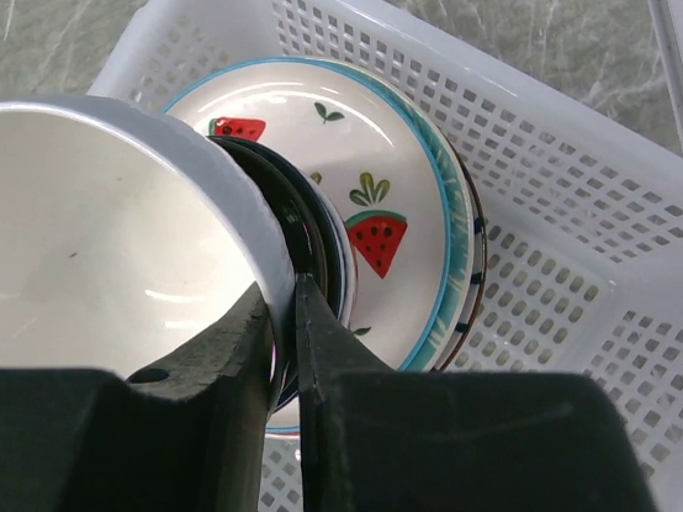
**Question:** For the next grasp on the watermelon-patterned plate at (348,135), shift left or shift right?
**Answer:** Right

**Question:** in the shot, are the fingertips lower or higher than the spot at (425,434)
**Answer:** Higher

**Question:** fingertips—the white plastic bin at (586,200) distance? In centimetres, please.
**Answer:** Approximately 18.4 cm

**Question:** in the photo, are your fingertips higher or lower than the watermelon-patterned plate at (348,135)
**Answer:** Lower

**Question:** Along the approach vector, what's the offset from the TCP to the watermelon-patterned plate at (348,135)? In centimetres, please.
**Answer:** Approximately 12.8 cm

